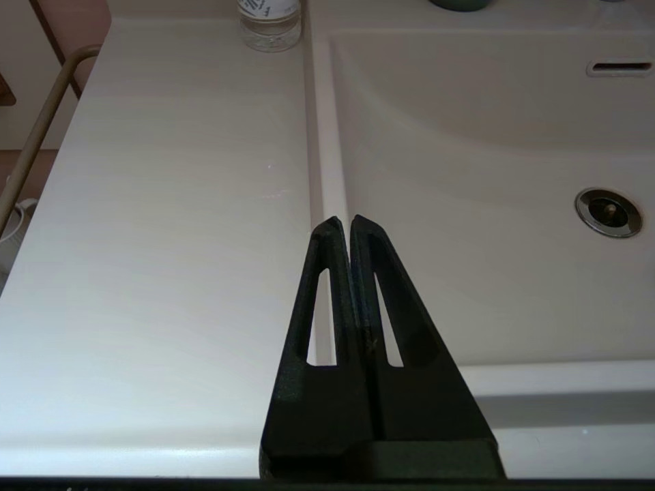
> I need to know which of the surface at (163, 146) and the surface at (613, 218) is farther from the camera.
the surface at (613, 218)
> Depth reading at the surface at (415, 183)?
0.437m
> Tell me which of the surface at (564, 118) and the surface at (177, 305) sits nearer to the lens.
the surface at (177, 305)
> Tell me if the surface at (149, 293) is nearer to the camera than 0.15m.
no
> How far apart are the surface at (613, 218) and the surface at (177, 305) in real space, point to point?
0.438m
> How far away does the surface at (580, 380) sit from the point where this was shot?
0.240m
